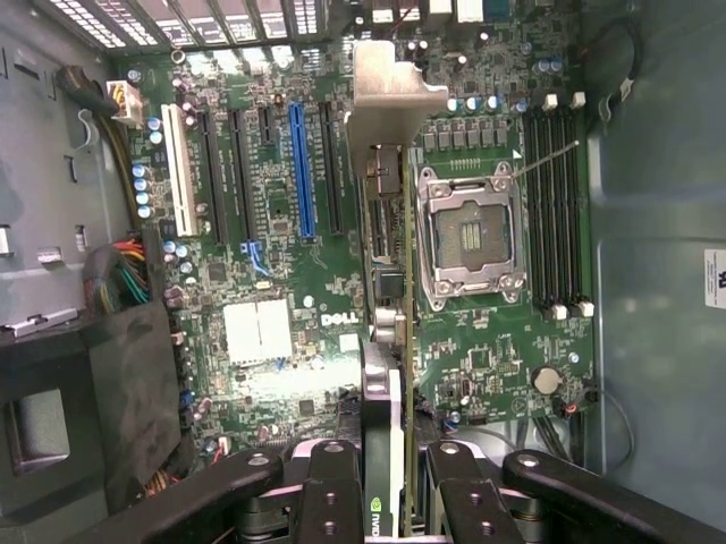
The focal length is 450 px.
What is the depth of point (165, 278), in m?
0.308
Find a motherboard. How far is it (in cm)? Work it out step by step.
Pixel: (247, 189)
Endpoints: (163, 258), (586, 203)
Size in the image = sqrt((586 - 163)^2 + (258 - 203)^2) = 427 px
True size ≈ 30.2 cm
Depth = focal length * true size / size in the image = 450 * 30.2 / 427 = 31.8 cm
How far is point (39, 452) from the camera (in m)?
0.188
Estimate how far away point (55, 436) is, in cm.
19.0
